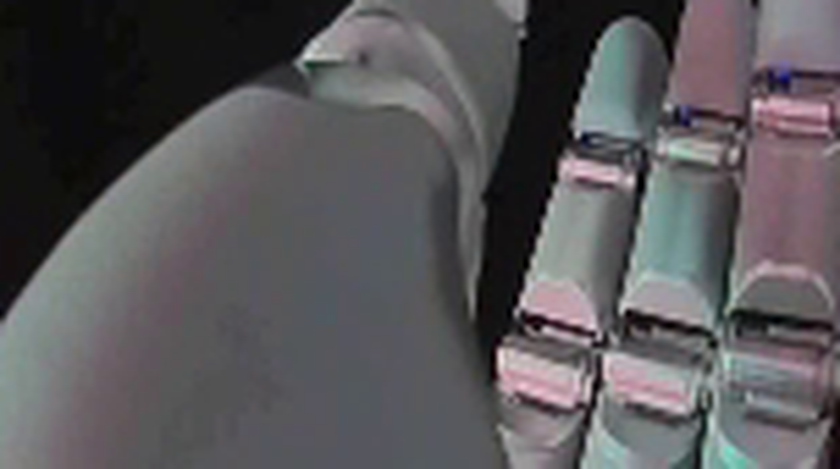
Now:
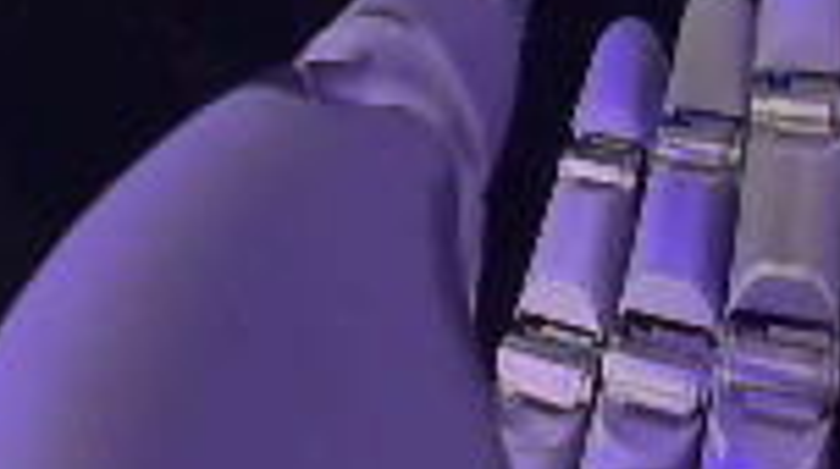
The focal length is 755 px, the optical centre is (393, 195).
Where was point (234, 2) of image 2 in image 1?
out of view
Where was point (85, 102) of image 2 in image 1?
[83, 80]
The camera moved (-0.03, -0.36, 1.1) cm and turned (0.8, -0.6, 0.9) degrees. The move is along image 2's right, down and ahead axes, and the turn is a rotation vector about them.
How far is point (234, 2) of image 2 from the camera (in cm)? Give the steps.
Match in image 1: out of view, so can't triangulate
Depth ≈ 64.5 cm
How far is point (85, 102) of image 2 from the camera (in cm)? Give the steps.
Match in image 1: (83, 80)
Lens distortion: too large to triangulate
Depth ≈ 67.1 cm
